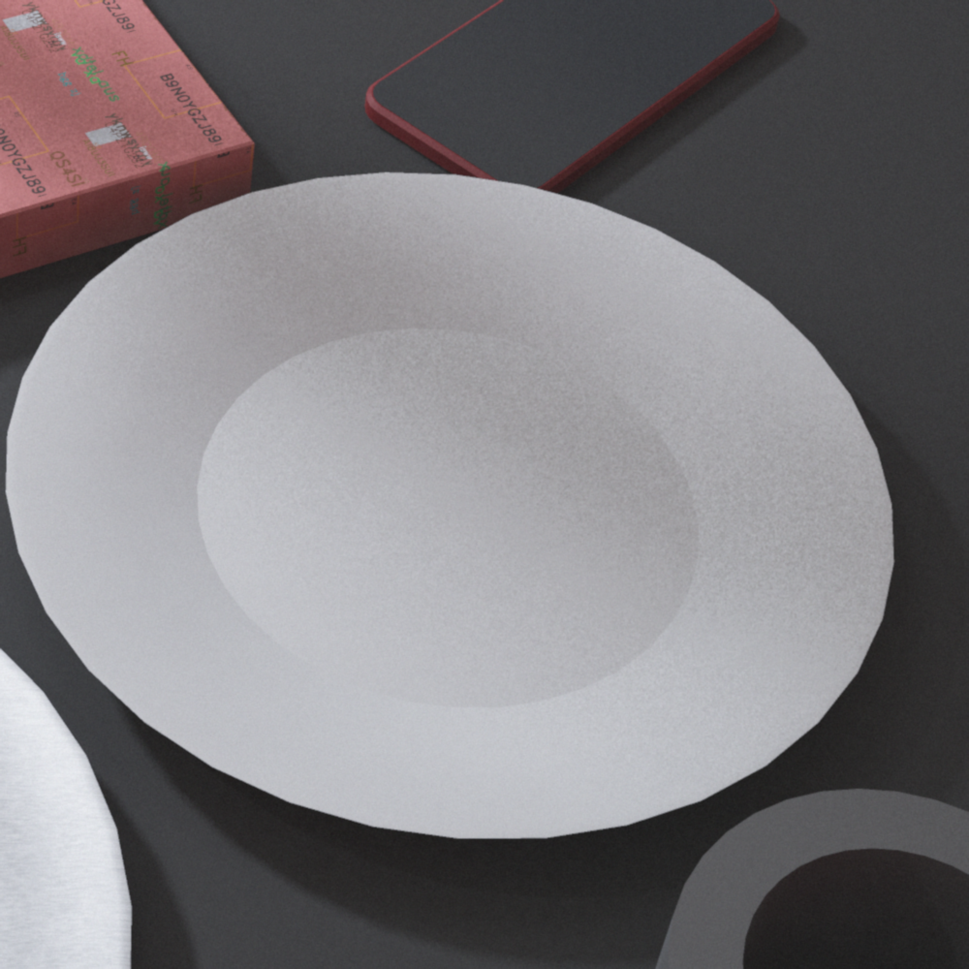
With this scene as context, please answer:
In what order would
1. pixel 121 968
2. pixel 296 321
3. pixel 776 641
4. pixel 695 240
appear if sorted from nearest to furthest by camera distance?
pixel 121 968 → pixel 776 641 → pixel 296 321 → pixel 695 240

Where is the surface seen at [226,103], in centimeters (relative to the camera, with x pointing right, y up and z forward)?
(-8.5, 12.5, 88.0)

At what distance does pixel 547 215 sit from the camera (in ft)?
2.743

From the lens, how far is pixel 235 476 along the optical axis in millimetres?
765

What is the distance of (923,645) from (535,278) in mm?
167

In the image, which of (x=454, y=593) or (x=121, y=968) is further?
(x=454, y=593)

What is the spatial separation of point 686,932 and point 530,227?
279 millimetres

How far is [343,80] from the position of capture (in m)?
0.895

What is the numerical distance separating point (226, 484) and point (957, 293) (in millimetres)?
255

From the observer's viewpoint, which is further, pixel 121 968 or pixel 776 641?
pixel 776 641

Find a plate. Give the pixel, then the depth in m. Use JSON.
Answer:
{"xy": [450, 506], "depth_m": 0.768}

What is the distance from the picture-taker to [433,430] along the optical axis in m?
0.787

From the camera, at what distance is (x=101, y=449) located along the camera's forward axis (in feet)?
2.470

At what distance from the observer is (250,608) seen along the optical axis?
0.733 m

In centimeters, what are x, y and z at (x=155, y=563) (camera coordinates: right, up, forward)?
(-9.0, -2.2, 73.2)

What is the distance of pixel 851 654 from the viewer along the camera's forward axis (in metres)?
0.730

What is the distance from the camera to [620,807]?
27.00 inches

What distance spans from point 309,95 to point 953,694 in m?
0.299
